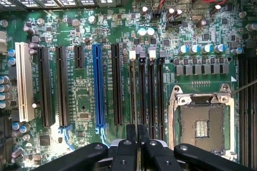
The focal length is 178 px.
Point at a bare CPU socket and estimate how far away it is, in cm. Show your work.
Position in the image: (203, 125)
Edges: (181, 127), (222, 127)
Size in pixels = 222 - 181 = 41 px
Real size ~ 4.9 cm
Distance = focal length * real size / size in pixels = 178 * 4.9 / 41 = 21.3 cm
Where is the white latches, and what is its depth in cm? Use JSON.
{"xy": [132, 54], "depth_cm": 18.5}
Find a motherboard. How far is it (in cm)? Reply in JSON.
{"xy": [82, 104], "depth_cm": 20.6}
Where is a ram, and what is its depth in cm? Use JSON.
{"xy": [134, 101], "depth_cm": 20.2}
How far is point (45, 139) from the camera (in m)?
0.207
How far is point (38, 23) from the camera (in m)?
0.200
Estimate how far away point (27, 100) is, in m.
0.191
